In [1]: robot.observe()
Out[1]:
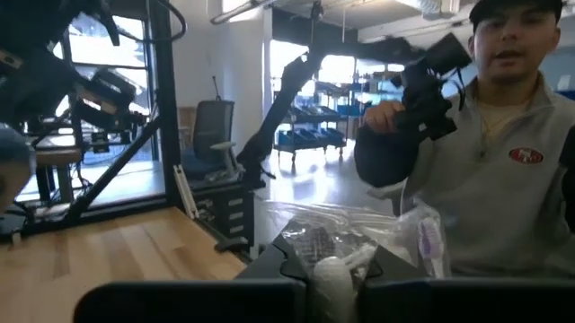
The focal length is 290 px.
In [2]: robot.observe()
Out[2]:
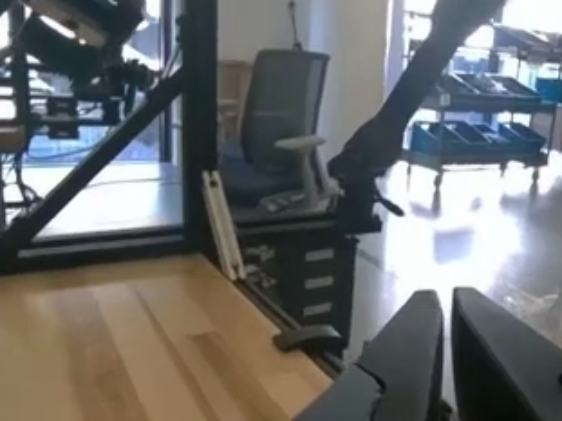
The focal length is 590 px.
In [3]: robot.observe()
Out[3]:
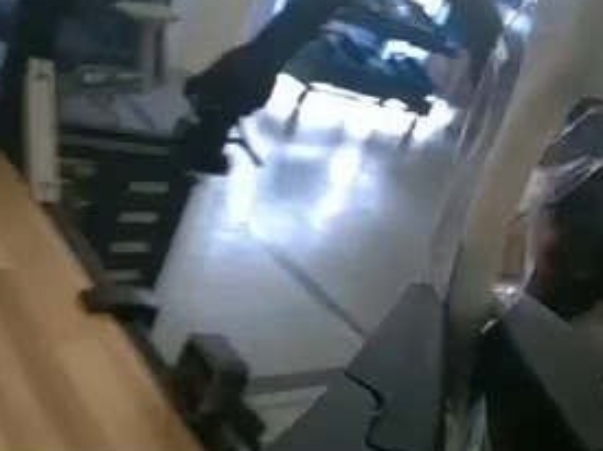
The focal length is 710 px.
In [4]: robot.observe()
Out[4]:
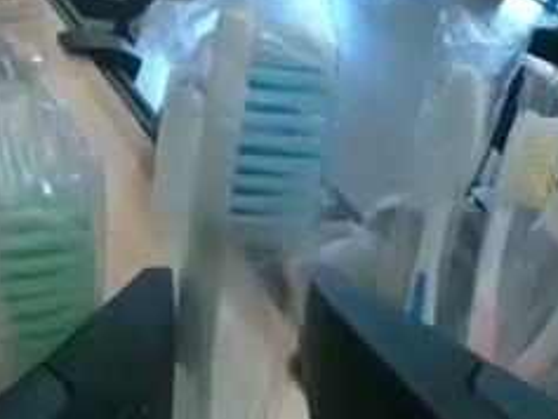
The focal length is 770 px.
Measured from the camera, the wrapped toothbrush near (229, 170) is 10 centimetres away.
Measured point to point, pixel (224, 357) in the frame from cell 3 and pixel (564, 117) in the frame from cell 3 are 41 centimetres apart.
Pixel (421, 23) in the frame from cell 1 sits 474 centimetres from the camera.
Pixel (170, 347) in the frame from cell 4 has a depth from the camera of 9 centimetres.
